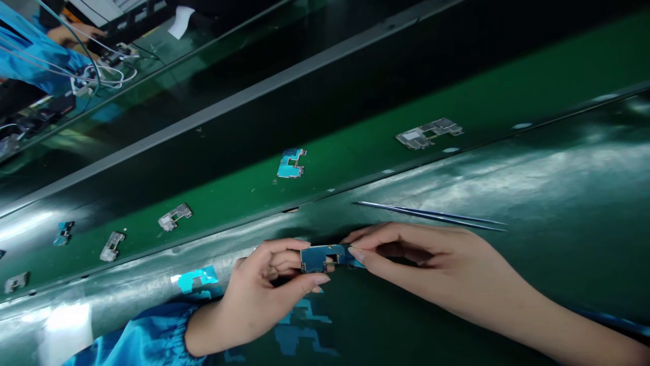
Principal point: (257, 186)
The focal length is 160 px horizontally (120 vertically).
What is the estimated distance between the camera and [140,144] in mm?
389

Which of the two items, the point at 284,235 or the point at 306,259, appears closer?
the point at 306,259

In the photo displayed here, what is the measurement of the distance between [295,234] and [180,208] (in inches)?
8.41

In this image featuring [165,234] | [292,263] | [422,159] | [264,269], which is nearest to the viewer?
[264,269]

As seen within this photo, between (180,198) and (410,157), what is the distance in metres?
0.381

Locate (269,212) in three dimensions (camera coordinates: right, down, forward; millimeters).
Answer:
(18, 53, 247)

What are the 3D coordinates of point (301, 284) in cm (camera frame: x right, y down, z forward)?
(4.4, 13.2, 16.3)

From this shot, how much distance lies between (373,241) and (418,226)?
0.132 ft

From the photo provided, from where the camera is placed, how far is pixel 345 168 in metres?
0.239

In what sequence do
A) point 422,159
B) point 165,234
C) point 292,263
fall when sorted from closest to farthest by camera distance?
1. point 292,263
2. point 422,159
3. point 165,234

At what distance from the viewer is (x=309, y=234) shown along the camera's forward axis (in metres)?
0.217

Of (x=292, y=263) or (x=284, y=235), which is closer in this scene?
(x=292, y=263)

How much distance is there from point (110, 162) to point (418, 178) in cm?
61.6

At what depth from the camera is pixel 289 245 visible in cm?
16.7

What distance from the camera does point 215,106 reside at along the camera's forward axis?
0.354 meters

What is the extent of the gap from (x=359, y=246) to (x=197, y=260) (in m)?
0.224

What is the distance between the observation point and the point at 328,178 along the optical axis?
24.1 cm

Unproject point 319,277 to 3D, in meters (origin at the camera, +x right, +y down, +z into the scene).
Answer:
(0.062, 0.123, 0.164)

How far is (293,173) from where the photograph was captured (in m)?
0.257

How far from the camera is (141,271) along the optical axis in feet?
0.892

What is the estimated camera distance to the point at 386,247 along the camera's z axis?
174 millimetres

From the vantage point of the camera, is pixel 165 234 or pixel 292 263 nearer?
pixel 292 263

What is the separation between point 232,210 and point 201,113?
0.959 feet
